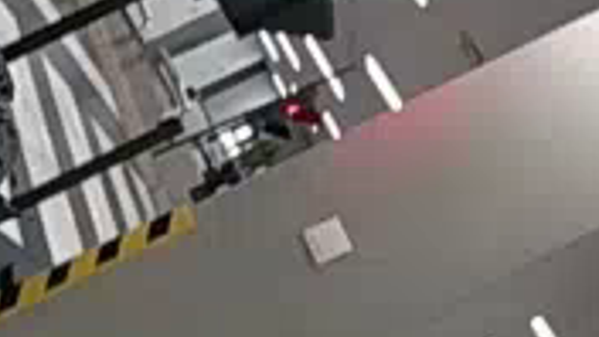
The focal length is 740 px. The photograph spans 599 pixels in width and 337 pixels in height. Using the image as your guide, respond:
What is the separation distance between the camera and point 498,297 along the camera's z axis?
95.12 inches

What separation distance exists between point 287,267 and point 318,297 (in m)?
0.14

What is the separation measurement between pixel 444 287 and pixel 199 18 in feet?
29.09

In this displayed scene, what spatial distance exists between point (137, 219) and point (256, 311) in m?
3.60

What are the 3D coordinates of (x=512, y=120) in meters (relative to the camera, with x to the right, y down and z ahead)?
(0.692, -0.160, 2.467)

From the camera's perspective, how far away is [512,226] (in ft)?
7.57

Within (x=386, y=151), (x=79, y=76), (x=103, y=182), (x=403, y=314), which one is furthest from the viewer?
(x=79, y=76)

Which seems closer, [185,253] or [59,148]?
[185,253]

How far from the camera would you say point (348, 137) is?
2.55 meters

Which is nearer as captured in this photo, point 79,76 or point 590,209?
point 590,209

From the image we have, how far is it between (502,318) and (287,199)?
2.848 ft

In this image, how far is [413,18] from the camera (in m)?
5.55

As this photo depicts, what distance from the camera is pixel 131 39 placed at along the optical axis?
9941 millimetres

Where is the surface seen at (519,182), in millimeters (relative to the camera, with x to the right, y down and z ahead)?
(681, 38, 2370)

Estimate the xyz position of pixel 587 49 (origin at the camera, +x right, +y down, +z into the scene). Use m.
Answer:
(0.968, -0.407, 2.540)

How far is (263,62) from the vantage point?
1125.6 centimetres

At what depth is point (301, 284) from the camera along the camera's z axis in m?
2.33

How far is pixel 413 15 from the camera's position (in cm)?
552.2

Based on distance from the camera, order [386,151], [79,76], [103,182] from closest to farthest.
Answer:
[386,151] → [103,182] → [79,76]

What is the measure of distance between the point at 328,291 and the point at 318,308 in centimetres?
6.1

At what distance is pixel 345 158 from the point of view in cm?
251.1

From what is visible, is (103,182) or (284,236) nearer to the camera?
(284,236)

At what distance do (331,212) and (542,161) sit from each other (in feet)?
2.24
